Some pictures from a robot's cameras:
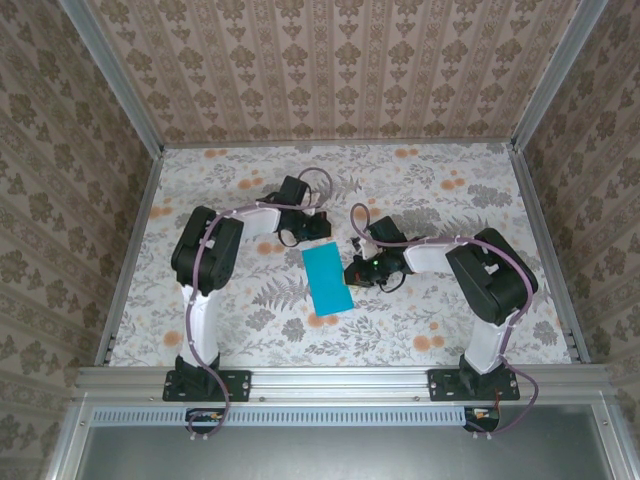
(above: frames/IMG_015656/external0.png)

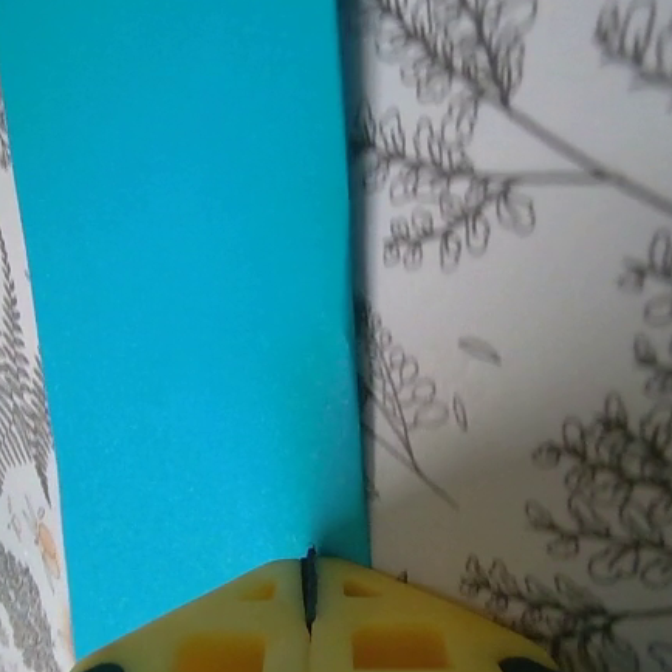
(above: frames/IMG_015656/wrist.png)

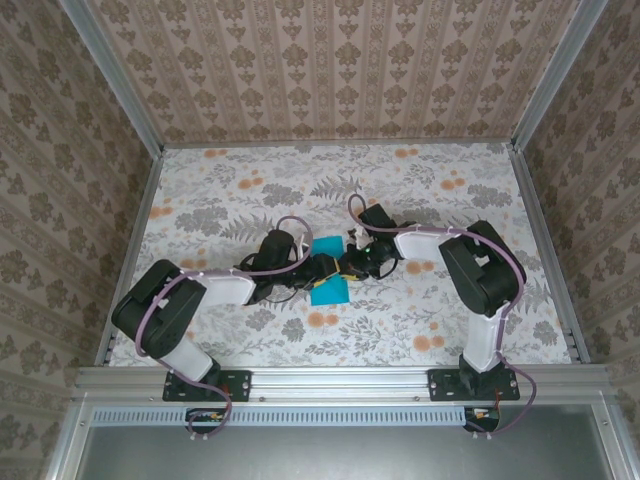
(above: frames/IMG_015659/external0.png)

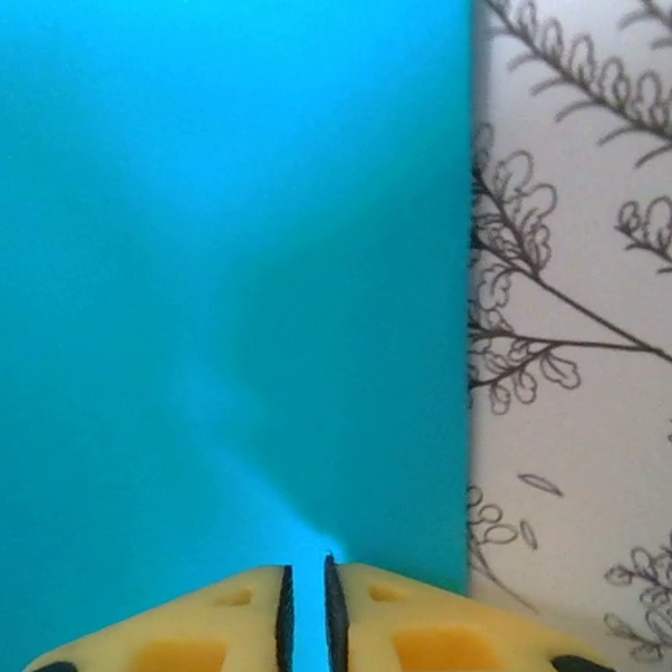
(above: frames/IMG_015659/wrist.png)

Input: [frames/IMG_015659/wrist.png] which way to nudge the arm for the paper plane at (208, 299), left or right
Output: Left
